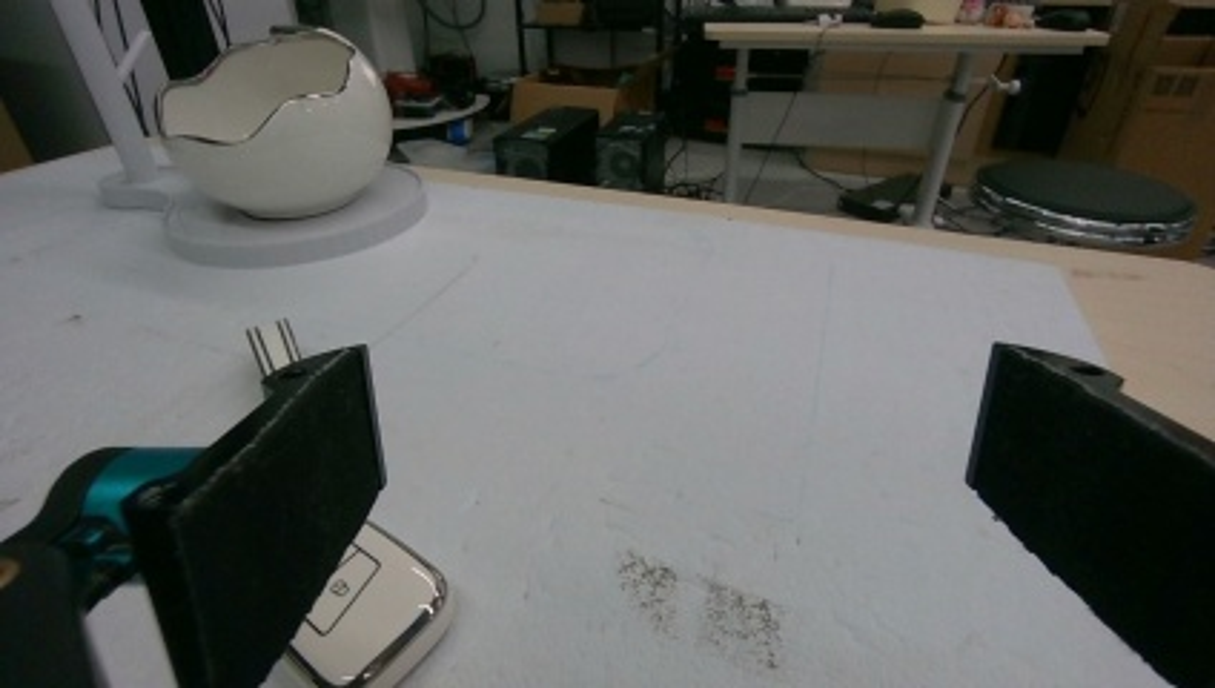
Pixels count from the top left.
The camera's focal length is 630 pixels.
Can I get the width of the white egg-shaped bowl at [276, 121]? 4.9 in
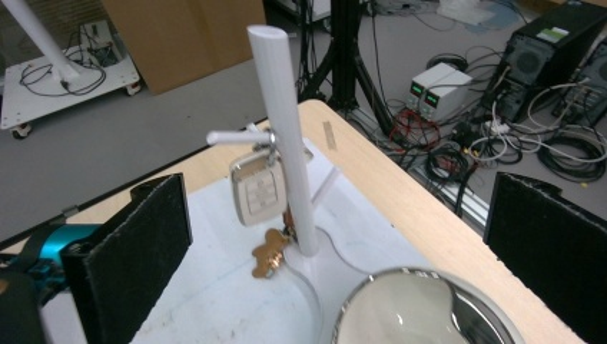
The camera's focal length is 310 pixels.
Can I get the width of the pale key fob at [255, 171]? 1.5 in
